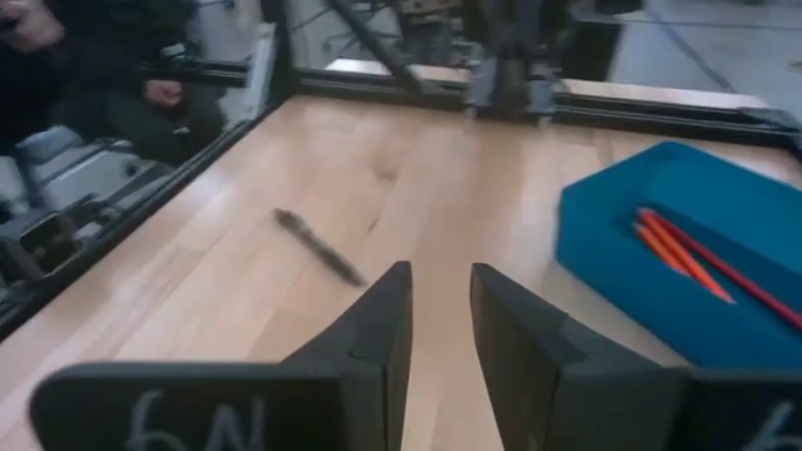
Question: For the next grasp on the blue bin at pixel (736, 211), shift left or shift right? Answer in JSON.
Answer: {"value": "right"}

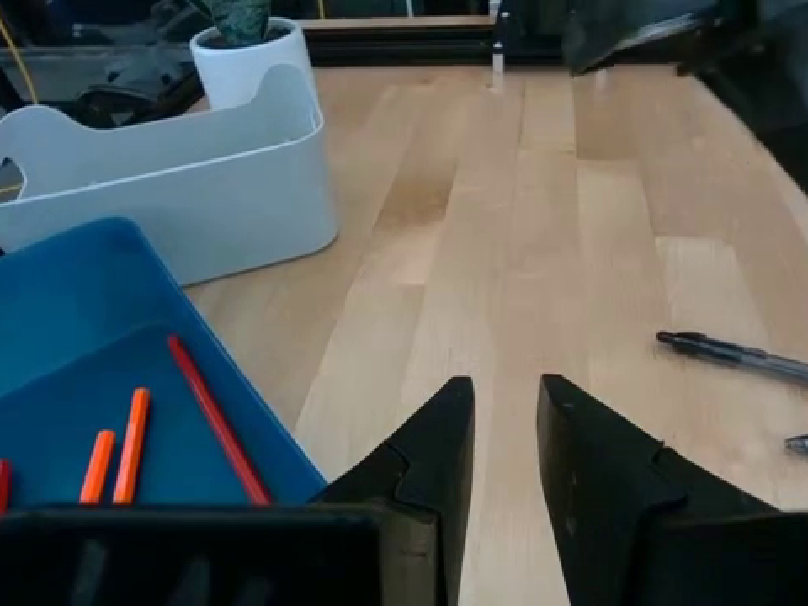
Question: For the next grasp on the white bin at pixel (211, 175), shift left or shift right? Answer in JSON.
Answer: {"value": "left"}

